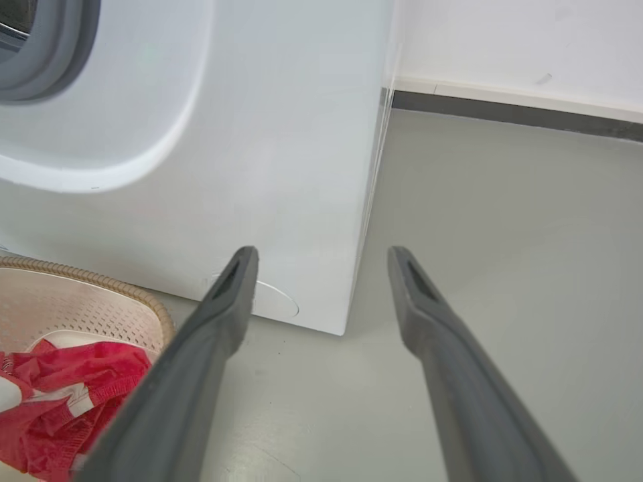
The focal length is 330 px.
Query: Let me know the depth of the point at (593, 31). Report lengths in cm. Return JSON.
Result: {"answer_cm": 56.8}
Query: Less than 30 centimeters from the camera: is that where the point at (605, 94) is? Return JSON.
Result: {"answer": false}
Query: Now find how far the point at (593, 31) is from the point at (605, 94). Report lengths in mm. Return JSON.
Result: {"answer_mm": 140}
